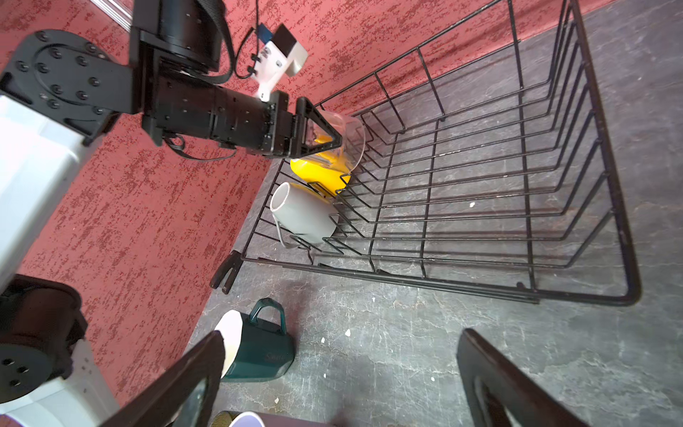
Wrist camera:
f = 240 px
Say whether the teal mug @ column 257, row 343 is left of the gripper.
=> yes
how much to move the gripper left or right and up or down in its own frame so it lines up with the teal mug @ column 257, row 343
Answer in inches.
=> 4.5 to the left / 8.7 down
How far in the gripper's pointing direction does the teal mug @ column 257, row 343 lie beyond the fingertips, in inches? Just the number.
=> 6.3
